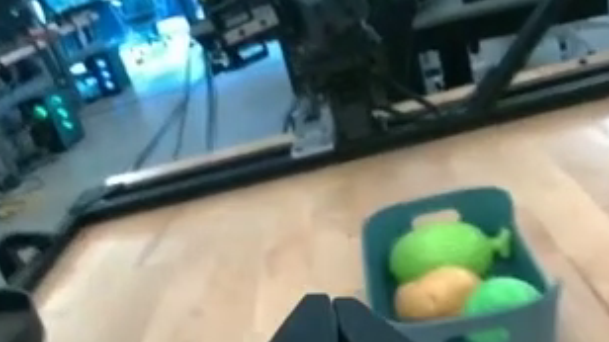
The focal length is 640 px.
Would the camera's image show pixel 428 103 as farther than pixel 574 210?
Yes

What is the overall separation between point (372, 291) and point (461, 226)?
8.1cm

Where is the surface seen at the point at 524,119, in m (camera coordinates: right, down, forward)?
(0.245, -0.056, 0.730)

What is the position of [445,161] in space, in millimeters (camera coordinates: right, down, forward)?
(147, -9, 681)

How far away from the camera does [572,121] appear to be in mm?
687

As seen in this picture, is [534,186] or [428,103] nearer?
[534,186]

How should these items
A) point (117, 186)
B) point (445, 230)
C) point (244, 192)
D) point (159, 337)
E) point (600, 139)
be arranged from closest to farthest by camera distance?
point (445, 230) < point (159, 337) < point (600, 139) < point (244, 192) < point (117, 186)

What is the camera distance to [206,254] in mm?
628

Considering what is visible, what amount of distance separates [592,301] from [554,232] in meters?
0.096

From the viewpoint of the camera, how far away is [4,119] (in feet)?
15.139

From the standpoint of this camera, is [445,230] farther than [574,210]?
No

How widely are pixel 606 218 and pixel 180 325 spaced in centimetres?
34.3

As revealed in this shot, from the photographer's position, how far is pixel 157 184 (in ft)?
2.737

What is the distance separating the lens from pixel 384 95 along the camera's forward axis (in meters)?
0.774

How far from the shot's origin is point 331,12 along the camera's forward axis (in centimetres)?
50.2

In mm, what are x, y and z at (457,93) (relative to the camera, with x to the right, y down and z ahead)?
(191, -95, 822)

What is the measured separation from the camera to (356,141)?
0.758 meters

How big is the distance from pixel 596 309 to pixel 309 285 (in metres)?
0.215

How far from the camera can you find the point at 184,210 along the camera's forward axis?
75.8 cm

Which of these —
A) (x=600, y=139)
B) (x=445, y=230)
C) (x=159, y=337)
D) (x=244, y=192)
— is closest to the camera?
(x=445, y=230)

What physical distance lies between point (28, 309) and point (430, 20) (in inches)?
33.81

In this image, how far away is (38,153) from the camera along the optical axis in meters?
4.725

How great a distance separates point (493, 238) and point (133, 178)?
0.564 meters
